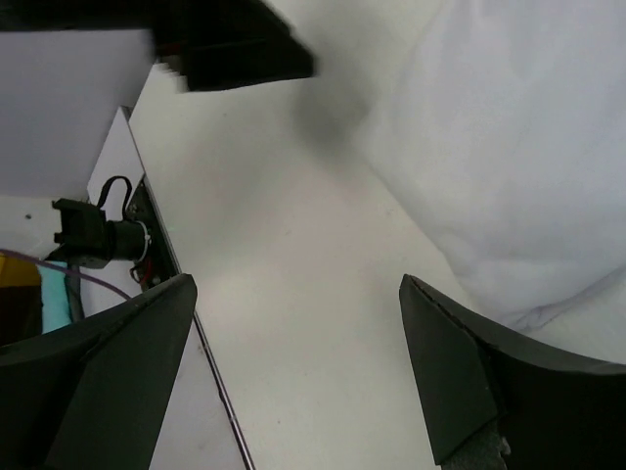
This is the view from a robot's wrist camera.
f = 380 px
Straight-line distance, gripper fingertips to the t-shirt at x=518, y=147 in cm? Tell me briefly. 17.7 cm away.
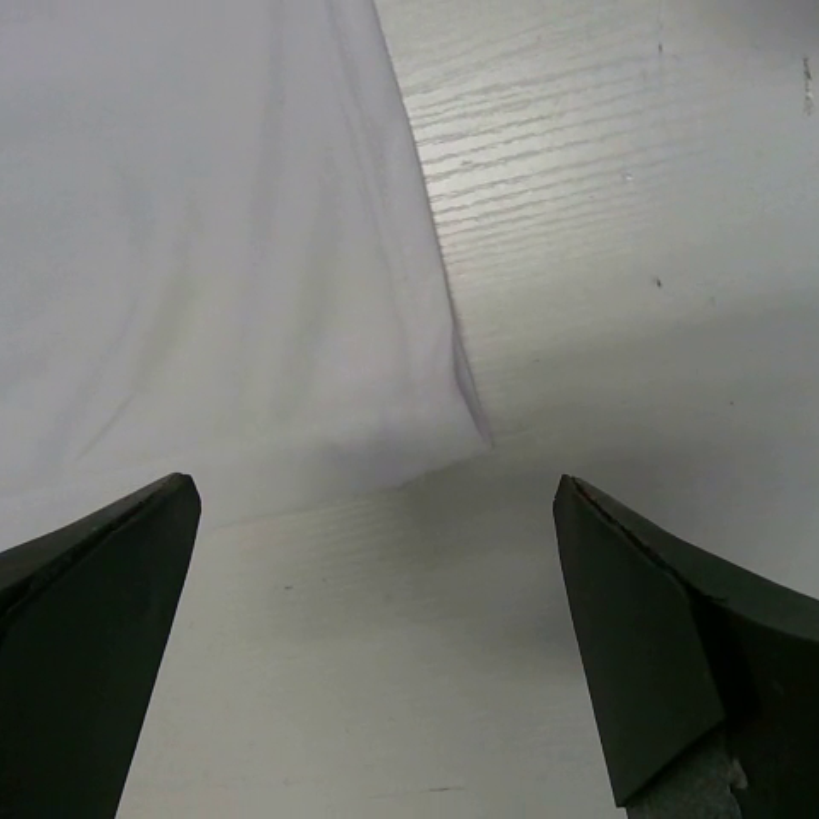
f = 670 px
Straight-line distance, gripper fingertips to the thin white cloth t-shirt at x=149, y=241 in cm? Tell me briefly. 13.4 cm away.
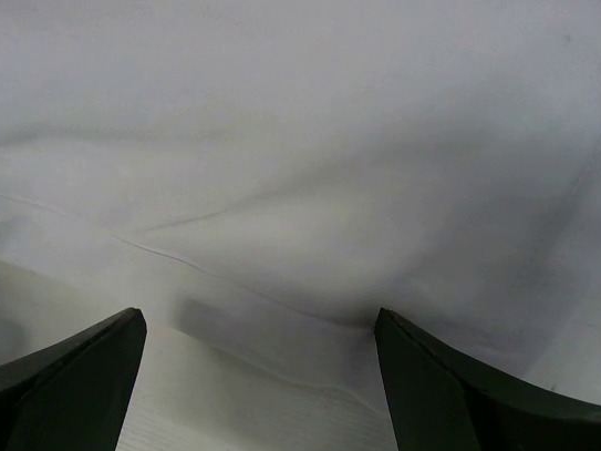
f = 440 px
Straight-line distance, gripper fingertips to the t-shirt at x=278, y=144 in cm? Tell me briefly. 6.0 cm away.
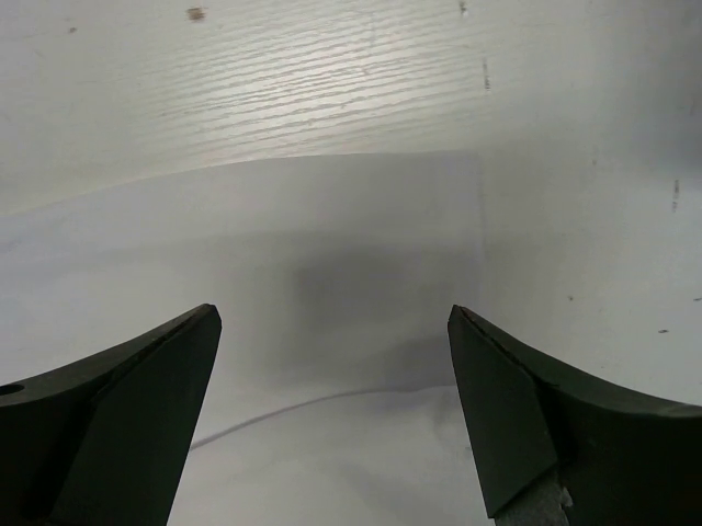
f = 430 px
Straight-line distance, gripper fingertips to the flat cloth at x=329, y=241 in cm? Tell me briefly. 6.6 cm away.
